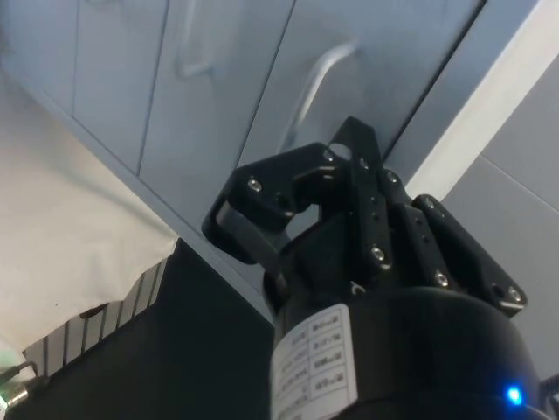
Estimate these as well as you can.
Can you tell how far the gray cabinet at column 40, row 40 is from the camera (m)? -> 0.402 metres
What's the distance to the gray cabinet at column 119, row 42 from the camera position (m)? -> 0.343 metres
